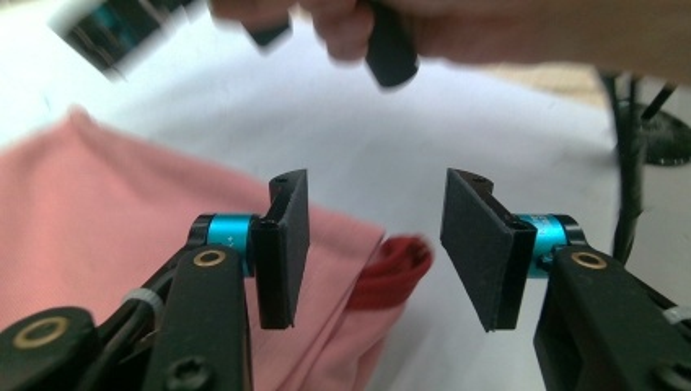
Estimate the camera's range to the pink cloth at pixel [98, 220]. Answer in a sentence.
I'd estimate 160 mm.
Estimate the camera's range to the spot at pixel [22, 267]. Answer in a sentence.
I'd estimate 142 mm.
Estimate the camera's range to the spot at pixel [289, 150]. Answer in a sentence.
I'd estimate 196 mm.
Estimate the camera's range to the spot at pixel [336, 373]. Answer in a sentence.
I'd estimate 118 mm.
